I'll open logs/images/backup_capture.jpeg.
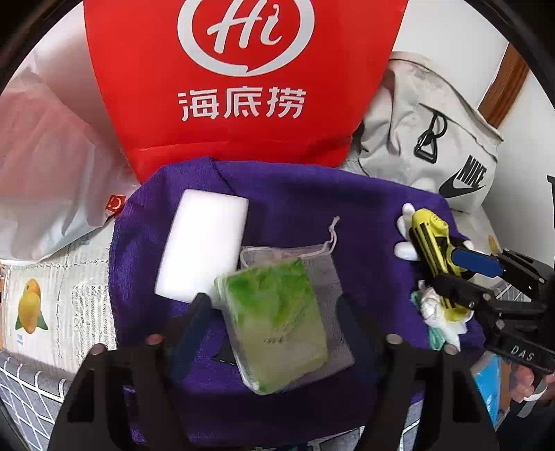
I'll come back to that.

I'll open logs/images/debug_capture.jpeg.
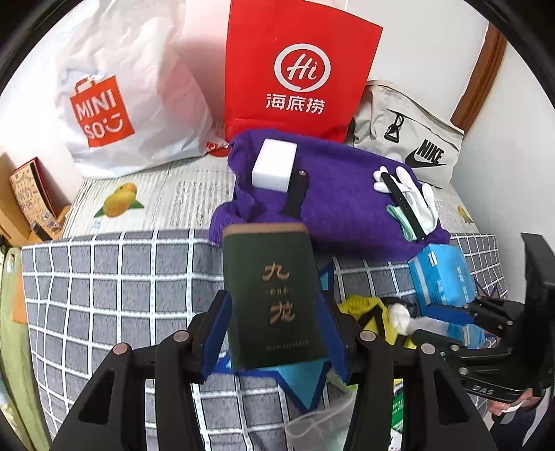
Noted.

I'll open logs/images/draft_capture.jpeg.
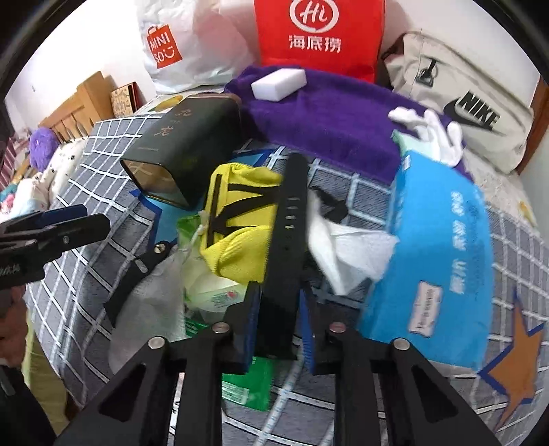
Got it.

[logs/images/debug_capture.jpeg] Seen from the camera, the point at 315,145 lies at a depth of 34.0 centimeters.
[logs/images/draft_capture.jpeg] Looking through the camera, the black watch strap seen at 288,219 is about 11.9 centimeters away.
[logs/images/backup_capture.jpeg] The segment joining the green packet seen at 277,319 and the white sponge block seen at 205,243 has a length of 6.7 centimeters.
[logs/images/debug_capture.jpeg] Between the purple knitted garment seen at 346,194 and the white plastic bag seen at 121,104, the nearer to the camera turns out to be the white plastic bag.
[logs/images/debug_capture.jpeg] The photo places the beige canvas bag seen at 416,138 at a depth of 32.7 centimeters.
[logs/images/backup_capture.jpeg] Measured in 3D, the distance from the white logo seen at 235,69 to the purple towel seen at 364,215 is 17.9 centimeters.
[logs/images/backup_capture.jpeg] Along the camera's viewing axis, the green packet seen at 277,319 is 11.0 centimeters out.
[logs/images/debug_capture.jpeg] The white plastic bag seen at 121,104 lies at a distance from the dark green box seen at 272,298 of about 26.5 centimeters.
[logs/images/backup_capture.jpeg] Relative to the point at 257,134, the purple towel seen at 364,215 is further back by 4.3 centimeters.
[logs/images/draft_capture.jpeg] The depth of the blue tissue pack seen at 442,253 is 9.3 centimeters.
